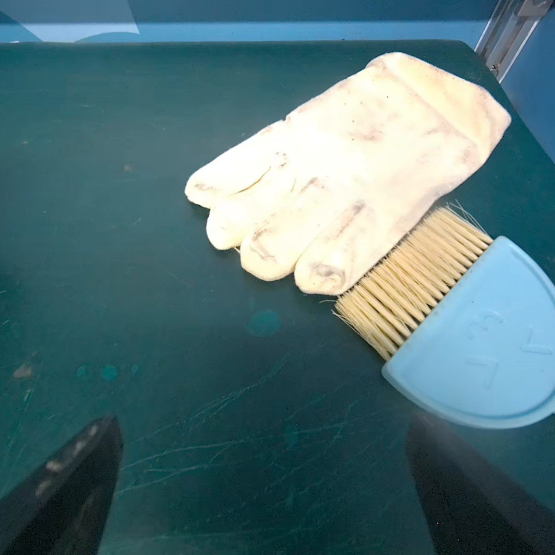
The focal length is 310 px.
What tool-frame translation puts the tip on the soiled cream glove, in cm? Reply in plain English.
6.0 cm right, 4.7 cm up and 18.8 cm forward from the fingertips.
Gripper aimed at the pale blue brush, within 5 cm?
no
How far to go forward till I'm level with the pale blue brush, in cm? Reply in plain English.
About 7.1 cm along the axis.
